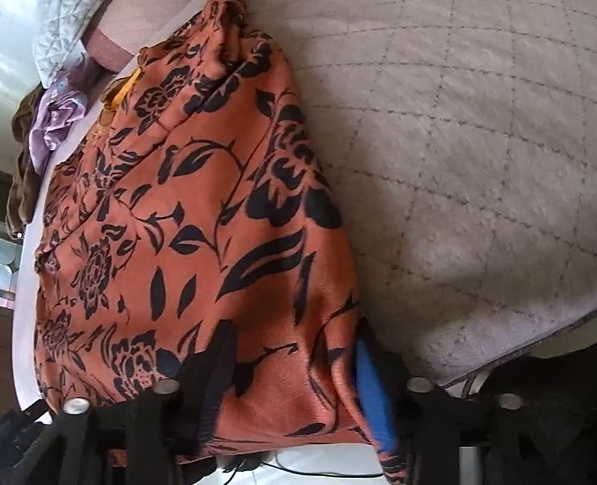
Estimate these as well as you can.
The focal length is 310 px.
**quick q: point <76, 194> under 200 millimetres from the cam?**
Nope.

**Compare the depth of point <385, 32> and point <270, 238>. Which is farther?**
point <385, 32>

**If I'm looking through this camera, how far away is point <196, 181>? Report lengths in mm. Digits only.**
167

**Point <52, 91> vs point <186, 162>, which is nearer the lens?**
point <186, 162>

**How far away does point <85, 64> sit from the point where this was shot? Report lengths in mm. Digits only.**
562

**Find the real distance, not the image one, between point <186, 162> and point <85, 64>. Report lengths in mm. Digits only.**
740

